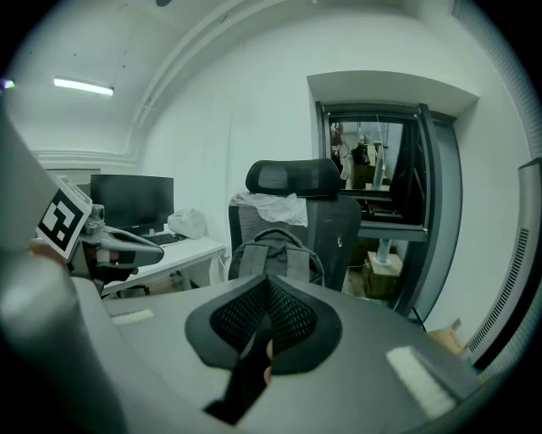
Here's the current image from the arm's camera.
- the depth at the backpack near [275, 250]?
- 39.2 cm
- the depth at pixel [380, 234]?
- 73.5 cm
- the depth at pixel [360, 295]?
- 135.7 cm
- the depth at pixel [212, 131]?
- 99.9 cm
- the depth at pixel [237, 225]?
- 57.0 cm
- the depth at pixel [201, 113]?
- 107.8 cm
